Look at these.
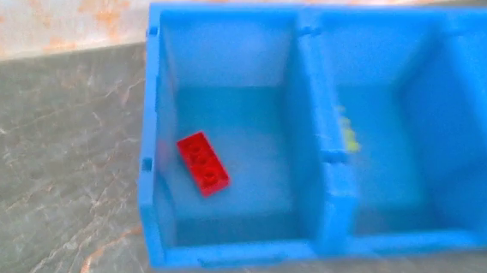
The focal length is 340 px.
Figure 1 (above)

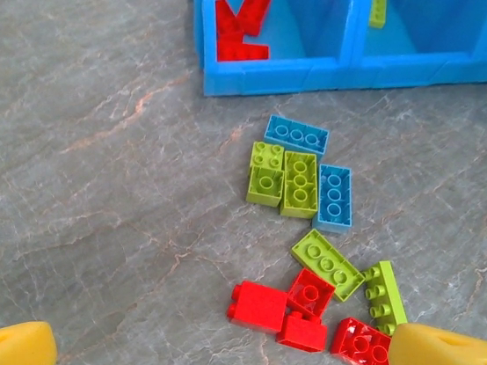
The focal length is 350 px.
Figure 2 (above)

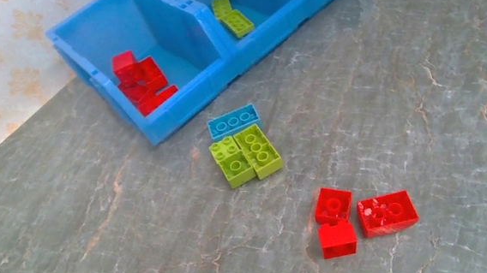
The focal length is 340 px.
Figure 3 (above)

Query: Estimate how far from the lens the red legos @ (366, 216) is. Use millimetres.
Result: about 321 mm
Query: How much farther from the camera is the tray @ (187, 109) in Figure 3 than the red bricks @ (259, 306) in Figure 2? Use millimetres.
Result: 167 mm
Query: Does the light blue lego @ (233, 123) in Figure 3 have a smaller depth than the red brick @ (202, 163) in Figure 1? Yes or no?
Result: no
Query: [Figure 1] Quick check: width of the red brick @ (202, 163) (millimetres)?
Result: about 32 mm
